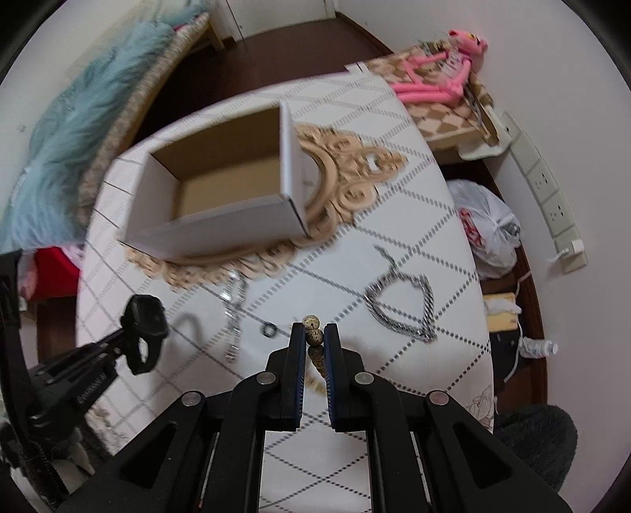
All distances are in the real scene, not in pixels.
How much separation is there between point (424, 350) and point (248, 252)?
7.34 inches

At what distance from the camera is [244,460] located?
4.0 centimetres

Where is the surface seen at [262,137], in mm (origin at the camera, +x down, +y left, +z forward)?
(-145, 58, 238)

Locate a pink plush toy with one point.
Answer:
(442, 75)

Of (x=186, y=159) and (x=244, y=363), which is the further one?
(x=186, y=159)

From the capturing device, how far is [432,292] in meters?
0.194

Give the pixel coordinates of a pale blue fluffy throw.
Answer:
(71,134)

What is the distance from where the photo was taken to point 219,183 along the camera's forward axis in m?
0.265

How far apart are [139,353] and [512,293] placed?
767 millimetres

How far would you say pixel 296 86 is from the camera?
0.303 m

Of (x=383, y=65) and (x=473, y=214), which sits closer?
(x=473, y=214)

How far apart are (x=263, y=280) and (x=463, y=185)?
62.9 centimetres

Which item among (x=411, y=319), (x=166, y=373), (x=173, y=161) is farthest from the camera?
(x=173, y=161)

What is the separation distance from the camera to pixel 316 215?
0.764 ft

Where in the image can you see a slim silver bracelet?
(235, 312)

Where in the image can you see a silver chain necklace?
(406,304)

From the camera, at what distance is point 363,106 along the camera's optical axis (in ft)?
0.881

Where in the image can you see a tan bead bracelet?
(316,336)

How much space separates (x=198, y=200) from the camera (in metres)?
0.264

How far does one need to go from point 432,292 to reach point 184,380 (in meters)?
0.256

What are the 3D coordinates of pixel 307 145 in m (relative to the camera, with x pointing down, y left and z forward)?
(-0.144, 0.008, 0.261)

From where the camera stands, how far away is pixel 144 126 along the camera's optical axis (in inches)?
44.44
